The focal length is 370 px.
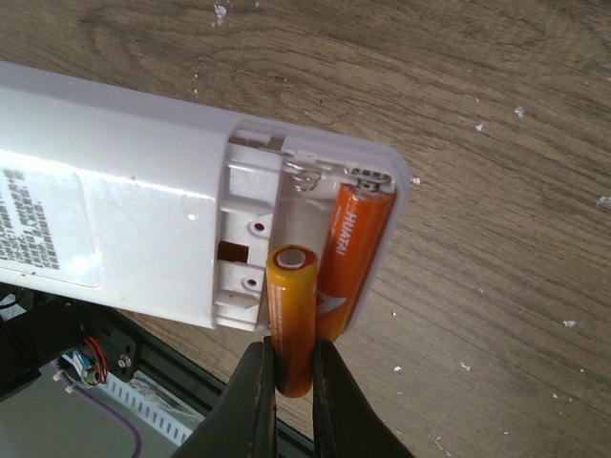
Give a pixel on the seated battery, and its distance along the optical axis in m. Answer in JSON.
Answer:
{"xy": [349, 253], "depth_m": 0.075}

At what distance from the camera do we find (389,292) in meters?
0.291

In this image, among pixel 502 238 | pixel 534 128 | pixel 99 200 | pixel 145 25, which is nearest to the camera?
pixel 99 200

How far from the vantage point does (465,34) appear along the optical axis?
22.8cm

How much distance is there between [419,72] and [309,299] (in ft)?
0.704

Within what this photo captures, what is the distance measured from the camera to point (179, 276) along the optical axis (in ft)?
0.268

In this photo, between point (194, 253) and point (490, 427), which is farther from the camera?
point (490, 427)

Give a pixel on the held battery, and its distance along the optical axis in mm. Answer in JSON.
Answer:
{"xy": [291, 324], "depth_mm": 82}

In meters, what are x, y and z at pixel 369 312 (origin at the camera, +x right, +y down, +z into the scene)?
(0.054, 0.068, 0.302)

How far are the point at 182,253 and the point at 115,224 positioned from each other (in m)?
0.014

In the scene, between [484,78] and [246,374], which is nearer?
[246,374]

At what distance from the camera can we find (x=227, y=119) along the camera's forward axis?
2.83 inches

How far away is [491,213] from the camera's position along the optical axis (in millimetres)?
248

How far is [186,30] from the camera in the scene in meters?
0.299

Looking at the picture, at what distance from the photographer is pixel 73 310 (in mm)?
428

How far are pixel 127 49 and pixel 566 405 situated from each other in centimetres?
44.9

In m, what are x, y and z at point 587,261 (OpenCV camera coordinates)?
(0.180, 0.021, 0.234)

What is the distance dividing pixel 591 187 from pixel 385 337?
175 mm

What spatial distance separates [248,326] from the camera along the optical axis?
9.3 cm
